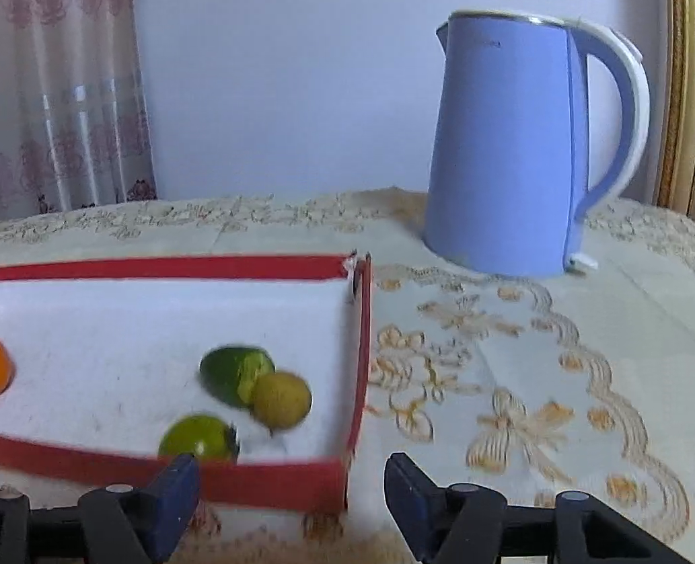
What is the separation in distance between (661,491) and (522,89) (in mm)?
303

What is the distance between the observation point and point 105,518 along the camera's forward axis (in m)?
0.072

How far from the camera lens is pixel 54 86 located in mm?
998

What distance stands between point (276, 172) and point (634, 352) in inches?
38.33

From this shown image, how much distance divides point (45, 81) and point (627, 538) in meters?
1.291

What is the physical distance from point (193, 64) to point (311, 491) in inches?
46.03

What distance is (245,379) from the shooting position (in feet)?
0.792

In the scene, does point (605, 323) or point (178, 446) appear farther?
point (605, 323)

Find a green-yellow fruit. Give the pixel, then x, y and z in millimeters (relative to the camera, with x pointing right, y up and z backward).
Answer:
(200, 437), at (-59, -62, -191)

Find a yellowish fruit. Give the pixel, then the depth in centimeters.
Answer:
(282,400), 22.6 centimeters

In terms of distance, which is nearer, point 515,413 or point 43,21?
point 515,413

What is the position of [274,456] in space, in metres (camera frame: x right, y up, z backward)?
(-0.033, -0.081, -0.221)

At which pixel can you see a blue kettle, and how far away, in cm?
(506, 144), 38.6 cm

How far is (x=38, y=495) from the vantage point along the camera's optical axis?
7.33 inches

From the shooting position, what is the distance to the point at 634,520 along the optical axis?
185 mm

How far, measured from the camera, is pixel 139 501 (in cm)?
8.6

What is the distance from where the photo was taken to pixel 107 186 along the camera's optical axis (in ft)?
3.975

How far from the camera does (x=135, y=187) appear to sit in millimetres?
1291

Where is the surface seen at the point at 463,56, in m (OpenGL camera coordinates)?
(0.100, 0.190, -0.385)

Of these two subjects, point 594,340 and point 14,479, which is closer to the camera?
point 14,479
